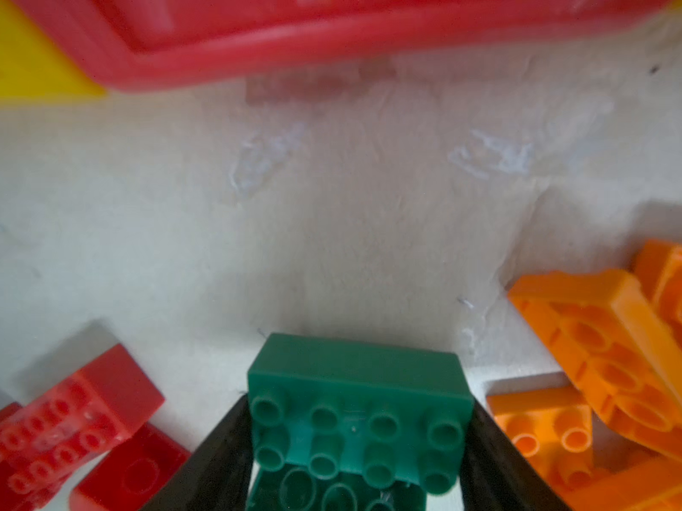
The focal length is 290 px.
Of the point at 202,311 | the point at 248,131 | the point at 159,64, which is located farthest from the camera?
the point at 202,311

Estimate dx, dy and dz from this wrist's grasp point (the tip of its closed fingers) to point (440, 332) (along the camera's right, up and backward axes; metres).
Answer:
(0.034, 0.022, -0.011)

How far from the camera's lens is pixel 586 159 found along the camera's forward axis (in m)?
0.084

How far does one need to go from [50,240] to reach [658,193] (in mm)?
218

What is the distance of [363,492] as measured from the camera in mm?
103

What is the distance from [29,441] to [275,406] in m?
0.116

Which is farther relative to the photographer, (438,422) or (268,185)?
(268,185)

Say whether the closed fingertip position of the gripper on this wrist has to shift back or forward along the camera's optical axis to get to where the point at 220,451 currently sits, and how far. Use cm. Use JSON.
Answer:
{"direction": "back", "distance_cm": 2.2}

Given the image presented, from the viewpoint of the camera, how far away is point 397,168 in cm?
9.3

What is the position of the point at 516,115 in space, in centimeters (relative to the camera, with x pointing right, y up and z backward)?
(5.3, 4.0, -8.4)

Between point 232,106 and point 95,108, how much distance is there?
0.166ft

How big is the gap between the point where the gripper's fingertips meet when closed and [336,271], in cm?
4.6

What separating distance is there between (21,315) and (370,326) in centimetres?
15.4

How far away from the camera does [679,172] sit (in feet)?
0.266

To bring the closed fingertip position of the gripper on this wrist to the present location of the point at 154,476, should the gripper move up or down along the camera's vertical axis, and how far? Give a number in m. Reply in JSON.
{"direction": "down", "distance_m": 0.039}

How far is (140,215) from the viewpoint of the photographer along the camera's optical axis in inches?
4.42

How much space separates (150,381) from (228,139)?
4.16 inches

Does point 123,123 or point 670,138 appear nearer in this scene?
point 670,138

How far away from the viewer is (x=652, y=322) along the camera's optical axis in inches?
2.64

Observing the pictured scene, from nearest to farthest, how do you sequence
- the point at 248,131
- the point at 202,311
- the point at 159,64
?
the point at 159,64, the point at 248,131, the point at 202,311

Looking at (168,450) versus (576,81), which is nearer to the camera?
(576,81)

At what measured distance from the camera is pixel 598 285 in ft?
0.232

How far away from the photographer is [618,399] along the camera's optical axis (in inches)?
3.46

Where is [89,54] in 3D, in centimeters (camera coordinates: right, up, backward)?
(-5.3, 4.0, -6.3)

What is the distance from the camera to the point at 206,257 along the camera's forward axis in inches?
4.43

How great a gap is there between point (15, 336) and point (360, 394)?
16.2cm

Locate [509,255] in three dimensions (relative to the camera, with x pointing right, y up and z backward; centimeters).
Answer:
(5.7, 0.0, -9.5)
